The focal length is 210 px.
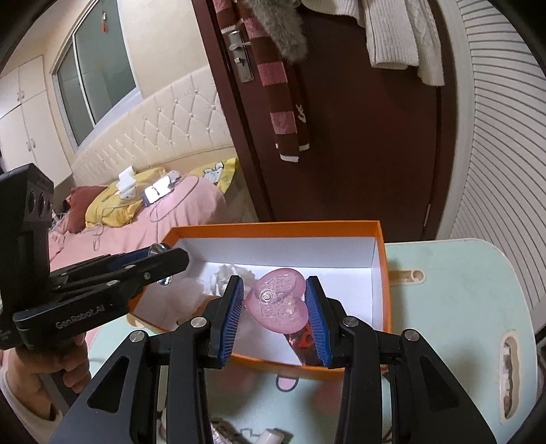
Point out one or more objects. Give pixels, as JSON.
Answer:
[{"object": "table", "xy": [461, 307]}]

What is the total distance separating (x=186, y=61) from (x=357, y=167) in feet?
2.510

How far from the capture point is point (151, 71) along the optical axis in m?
0.610

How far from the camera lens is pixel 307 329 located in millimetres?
151

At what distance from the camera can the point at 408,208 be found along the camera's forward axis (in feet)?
2.265

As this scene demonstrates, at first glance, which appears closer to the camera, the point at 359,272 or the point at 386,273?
the point at 386,273

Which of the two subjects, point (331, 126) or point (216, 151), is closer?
point (331, 126)

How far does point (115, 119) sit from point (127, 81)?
24.8 centimetres

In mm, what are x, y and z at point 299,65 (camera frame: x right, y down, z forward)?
(86, -493, 492)

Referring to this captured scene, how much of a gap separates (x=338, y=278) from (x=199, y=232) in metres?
0.167

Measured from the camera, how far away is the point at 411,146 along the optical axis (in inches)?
21.31

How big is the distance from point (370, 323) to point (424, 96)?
0.670 meters

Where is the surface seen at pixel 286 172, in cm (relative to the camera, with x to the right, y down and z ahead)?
(5.8, -21.1, 77.1)

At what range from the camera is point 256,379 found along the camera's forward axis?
15.2 cm

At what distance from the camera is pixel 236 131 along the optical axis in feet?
2.291

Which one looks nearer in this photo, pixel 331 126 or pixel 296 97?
pixel 296 97

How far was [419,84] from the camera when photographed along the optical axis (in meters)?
0.399

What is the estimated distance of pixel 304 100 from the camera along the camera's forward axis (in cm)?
56.8
